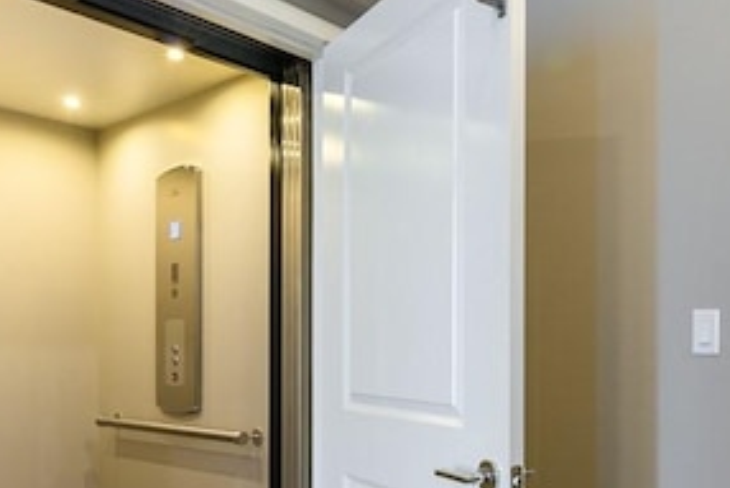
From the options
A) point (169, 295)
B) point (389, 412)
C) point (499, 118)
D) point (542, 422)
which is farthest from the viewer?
point (169, 295)

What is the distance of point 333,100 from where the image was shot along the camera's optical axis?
79.9 inches

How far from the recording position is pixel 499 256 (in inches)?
51.8

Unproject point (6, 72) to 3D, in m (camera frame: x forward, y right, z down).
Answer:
(3.05, -1.26, -0.59)

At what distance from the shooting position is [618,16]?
6.45 feet

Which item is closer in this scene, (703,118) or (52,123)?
(703,118)

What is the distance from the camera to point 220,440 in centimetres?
270

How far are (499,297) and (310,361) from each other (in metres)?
0.91

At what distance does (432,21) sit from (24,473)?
271cm

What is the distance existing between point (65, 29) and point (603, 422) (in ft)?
6.91

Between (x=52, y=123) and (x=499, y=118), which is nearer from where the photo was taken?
(x=499, y=118)

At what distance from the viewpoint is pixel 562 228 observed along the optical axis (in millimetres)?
2018

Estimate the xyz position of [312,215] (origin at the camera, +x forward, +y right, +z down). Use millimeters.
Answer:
(2118, -127, -67)

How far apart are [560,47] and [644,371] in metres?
0.99

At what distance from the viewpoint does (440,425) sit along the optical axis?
145cm

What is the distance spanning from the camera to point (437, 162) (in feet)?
5.07

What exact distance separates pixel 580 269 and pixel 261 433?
1298 millimetres

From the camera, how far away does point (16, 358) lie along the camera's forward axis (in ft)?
10.8

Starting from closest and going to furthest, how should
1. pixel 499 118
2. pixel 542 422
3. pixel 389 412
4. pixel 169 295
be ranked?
pixel 499 118, pixel 389 412, pixel 542 422, pixel 169 295

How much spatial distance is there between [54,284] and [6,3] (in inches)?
51.7

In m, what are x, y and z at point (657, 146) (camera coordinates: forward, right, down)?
(1.82, 0.79, -0.26)

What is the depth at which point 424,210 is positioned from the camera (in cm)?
157

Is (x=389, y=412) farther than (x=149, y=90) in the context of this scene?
No
